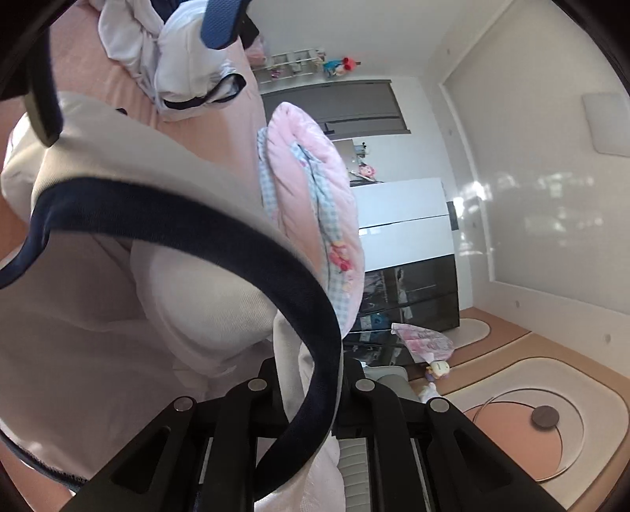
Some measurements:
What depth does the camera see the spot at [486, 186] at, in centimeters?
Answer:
203.0 cm
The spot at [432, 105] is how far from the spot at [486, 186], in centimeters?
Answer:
136.1 cm
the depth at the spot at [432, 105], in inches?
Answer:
92.7 in
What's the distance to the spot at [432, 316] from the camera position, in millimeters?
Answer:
2272 mm
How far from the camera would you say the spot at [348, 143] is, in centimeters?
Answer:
216.6 cm
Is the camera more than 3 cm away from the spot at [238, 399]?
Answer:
yes
